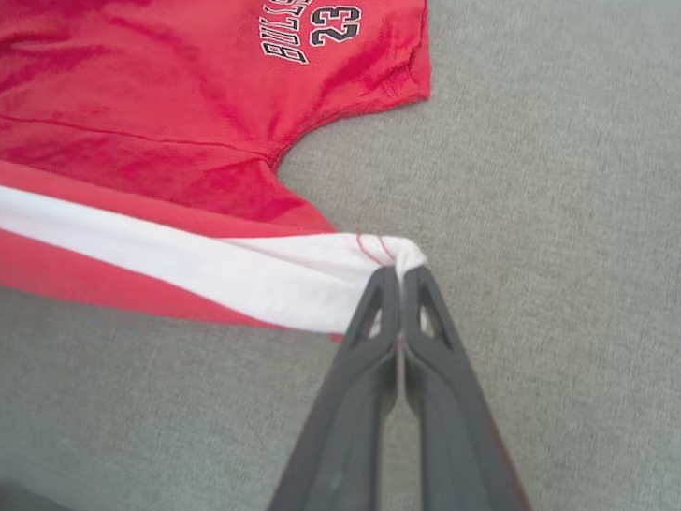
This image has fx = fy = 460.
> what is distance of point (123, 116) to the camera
Somewhere near 283 millimetres.
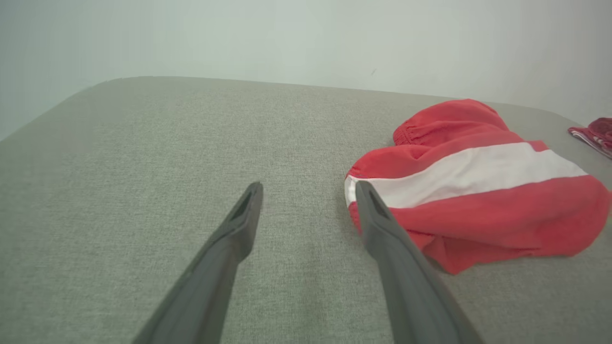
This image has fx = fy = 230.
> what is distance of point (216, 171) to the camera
Somewhere near 215 millimetres.
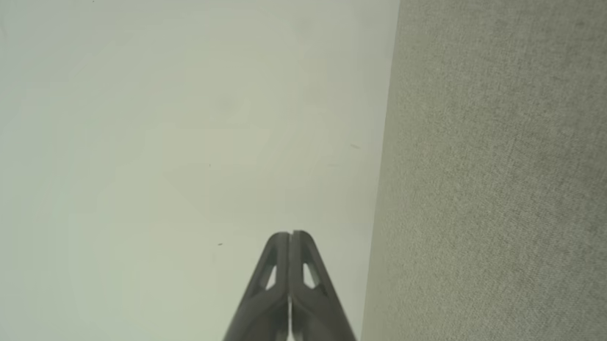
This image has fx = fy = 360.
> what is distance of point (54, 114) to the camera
Somewhere near 411 millimetres.
